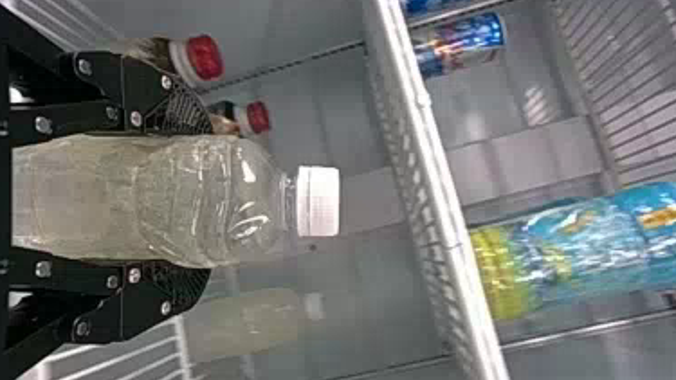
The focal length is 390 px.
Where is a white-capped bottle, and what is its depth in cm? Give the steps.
Position in the image: (195, 200)
Opposite edges: (175, 137), (175, 262)
Size in the image = 262 − 137 = 125 px
True size ≈ 4.7 cm
Distance from the camera = focal length × true size ÷ size in the image = 390 × 4.7 ÷ 125 = 14.7 cm
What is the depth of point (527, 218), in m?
0.272
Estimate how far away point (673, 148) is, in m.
0.494
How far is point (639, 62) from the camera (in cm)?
50.1
